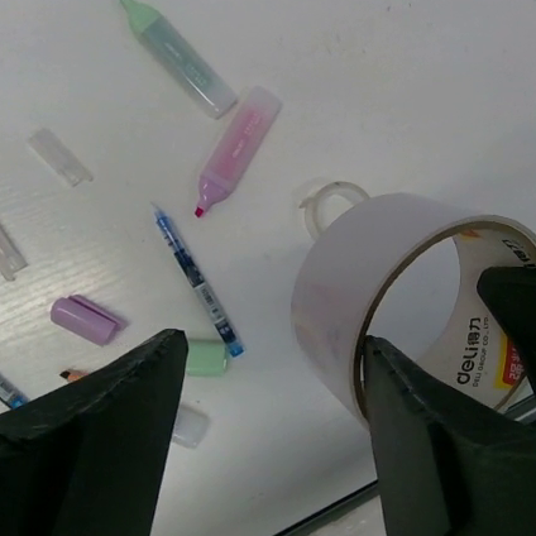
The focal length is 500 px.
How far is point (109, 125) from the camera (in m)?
0.338
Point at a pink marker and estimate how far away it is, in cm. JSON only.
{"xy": [253, 120], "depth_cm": 35.3}
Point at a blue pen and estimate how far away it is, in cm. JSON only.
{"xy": [182, 255], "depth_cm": 34.6}
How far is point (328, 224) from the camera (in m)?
0.379
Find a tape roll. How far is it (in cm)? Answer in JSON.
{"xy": [350, 266], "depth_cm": 16.3}
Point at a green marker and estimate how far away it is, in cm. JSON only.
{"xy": [152, 28], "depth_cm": 33.6}
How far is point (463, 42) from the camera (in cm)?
40.9
